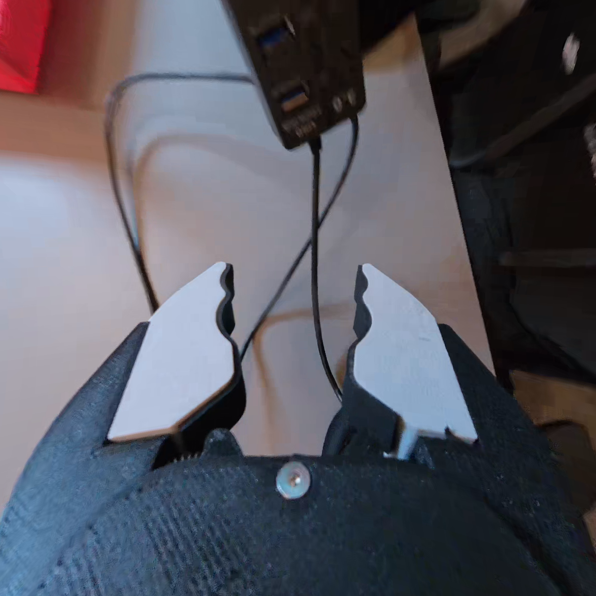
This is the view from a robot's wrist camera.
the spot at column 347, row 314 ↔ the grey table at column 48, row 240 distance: 24.2 centimeters
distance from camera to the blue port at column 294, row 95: 12.0 centimeters
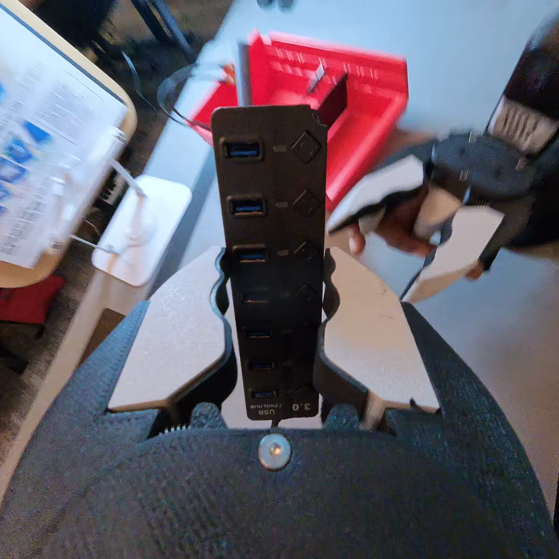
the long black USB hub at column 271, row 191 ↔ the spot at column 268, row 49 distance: 52.1 centimeters
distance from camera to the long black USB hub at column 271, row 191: 11.4 centimeters
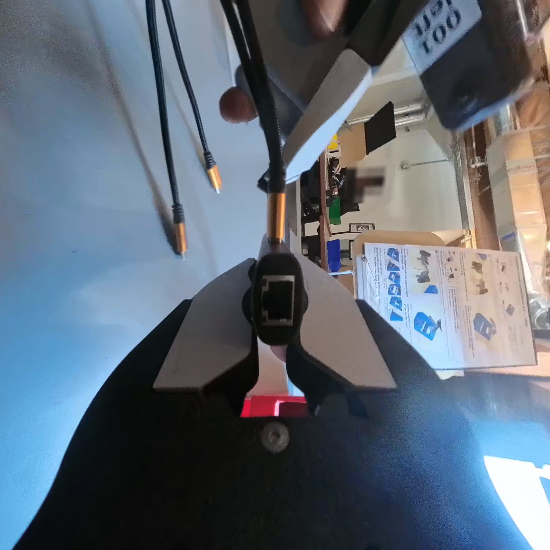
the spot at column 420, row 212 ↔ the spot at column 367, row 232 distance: 471.8 centimeters
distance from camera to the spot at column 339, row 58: 8.7 centimeters
